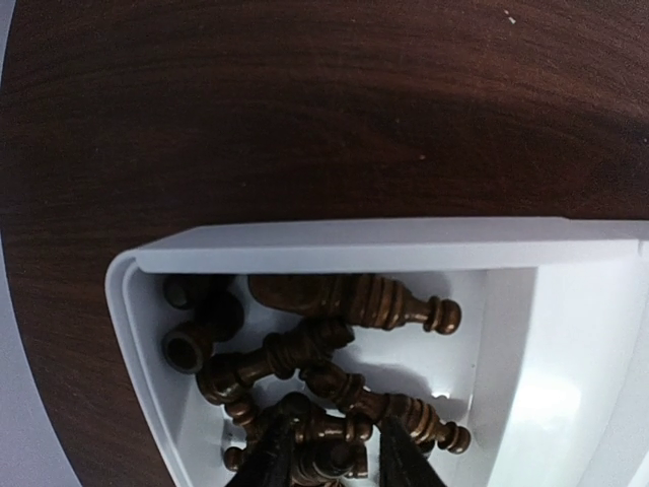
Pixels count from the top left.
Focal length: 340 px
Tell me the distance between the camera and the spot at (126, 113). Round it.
From the viewpoint of this photo, the spot at (126, 113) is 11 cm away.
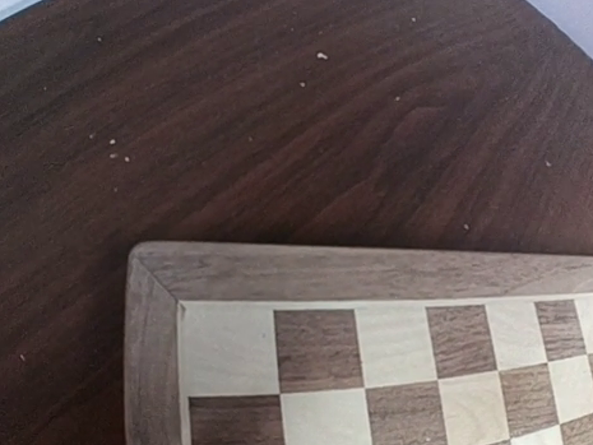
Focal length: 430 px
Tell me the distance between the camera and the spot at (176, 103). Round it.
From the viewpoint of this photo, the spot at (176, 103) is 21 cm away.
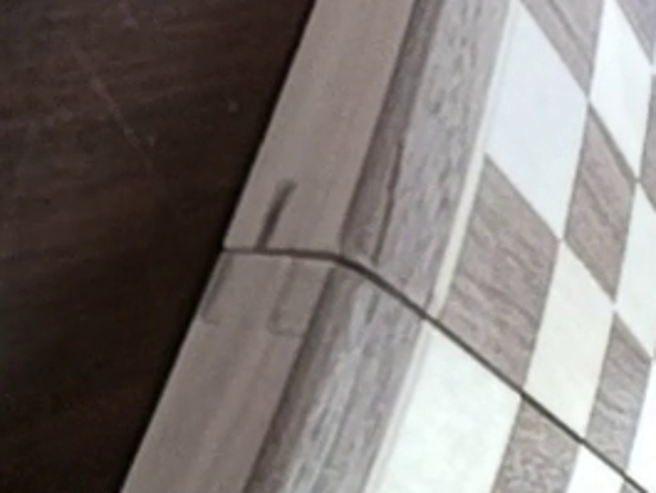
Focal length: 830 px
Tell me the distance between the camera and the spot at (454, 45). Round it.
From the viewpoint of this photo, the spot at (454, 45) is 12 cm away.
